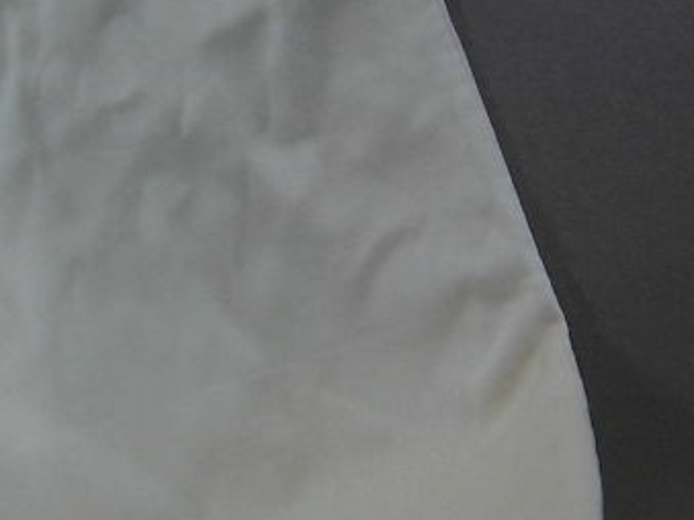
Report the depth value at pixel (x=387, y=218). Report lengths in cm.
21.6
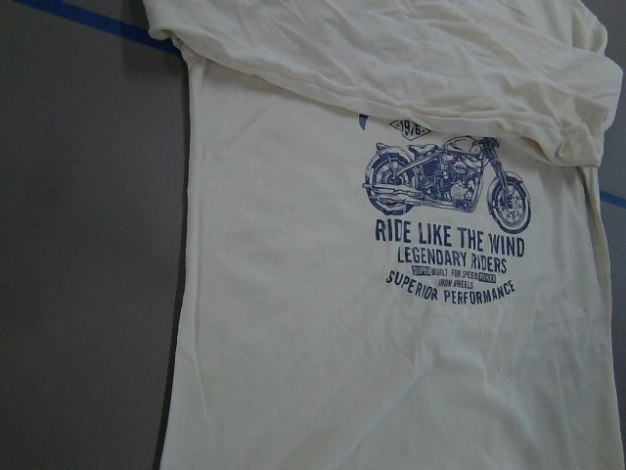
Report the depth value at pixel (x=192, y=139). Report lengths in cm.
28.8
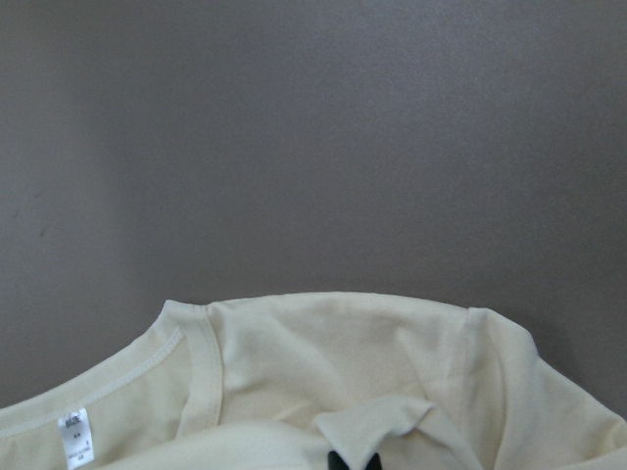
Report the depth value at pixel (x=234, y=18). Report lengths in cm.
21.7
